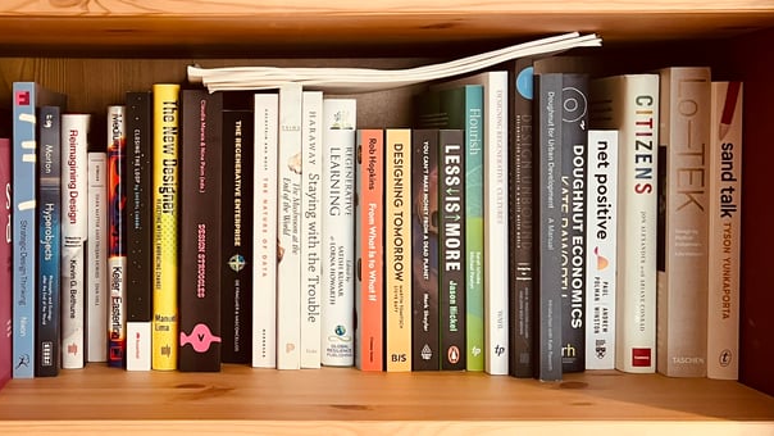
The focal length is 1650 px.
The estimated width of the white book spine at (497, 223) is 0.02 m.
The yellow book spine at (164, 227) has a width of 0.02 m.
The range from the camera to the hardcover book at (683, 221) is 1.31 m.
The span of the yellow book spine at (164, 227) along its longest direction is 0.22 m.
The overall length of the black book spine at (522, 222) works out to 0.25 m.
